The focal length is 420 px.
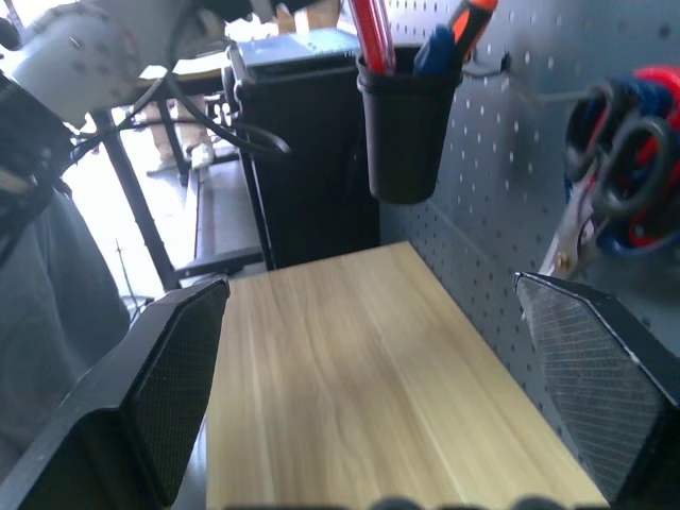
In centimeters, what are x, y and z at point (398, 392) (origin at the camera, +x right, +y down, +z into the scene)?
(6.1, 12.9, 39.1)

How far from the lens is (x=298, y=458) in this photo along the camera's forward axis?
1.141ft

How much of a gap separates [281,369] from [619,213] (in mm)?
329

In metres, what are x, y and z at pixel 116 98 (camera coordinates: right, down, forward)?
(-0.137, -0.098, 0.263)

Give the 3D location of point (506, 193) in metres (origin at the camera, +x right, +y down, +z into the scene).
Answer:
(0.141, -0.049, 0.343)

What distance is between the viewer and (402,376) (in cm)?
40.6

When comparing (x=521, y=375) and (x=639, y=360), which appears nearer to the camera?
(x=639, y=360)

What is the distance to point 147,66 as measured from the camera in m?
0.256

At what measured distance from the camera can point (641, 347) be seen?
2.63 inches

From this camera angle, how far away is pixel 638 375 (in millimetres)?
64

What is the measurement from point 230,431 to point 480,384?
23.4cm

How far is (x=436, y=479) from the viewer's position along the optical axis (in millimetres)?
321

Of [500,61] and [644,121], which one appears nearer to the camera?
[644,121]

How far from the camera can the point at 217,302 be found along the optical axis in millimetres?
96

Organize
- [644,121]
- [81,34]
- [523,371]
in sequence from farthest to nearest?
1. [523,371]
2. [81,34]
3. [644,121]

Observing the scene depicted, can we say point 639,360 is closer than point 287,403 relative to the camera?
Yes

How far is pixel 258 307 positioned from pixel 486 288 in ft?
0.871

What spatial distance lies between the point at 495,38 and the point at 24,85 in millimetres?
314

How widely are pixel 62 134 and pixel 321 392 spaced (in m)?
0.296

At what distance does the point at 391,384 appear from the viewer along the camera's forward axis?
1.312ft

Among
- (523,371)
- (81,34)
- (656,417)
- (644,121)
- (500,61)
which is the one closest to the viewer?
(656,417)

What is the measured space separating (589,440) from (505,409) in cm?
32.3

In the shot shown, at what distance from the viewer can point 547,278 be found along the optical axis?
0.314 feet
